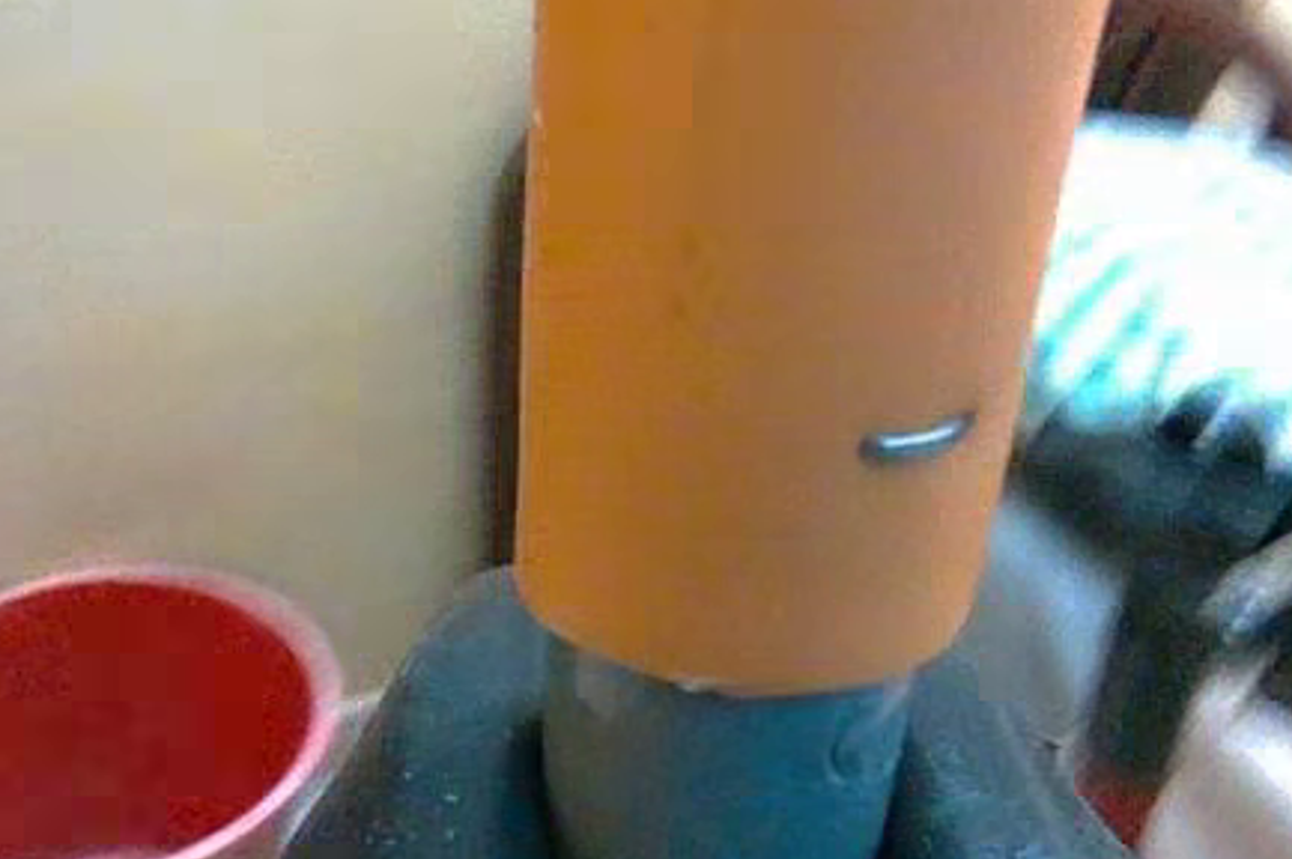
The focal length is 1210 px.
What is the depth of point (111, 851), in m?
0.94
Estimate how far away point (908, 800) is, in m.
0.07
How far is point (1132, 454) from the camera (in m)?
0.59
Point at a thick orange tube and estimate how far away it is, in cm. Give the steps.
Location: (819, 49)
Edge pixels: (530, 252), (1040, 270)
Apparent size = sqrt((1040 - 530)^2 + (270 - 252)^2) = 510 px
Physical size ≈ 2.6 cm
Depth = focal length * physical size / apparent size = 1210 * 2.6 / 510 = 6.2 cm
